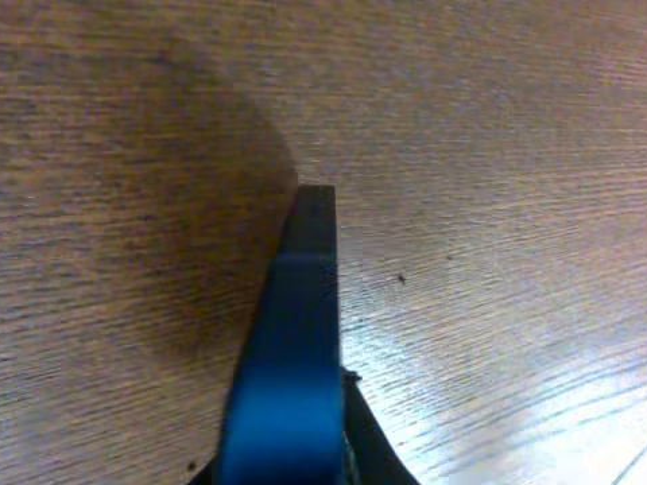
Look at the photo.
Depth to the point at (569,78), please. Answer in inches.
Roughly 5.2 in.
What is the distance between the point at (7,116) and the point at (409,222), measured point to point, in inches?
About 3.6 in.
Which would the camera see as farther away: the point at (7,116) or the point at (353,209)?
Probably the point at (353,209).
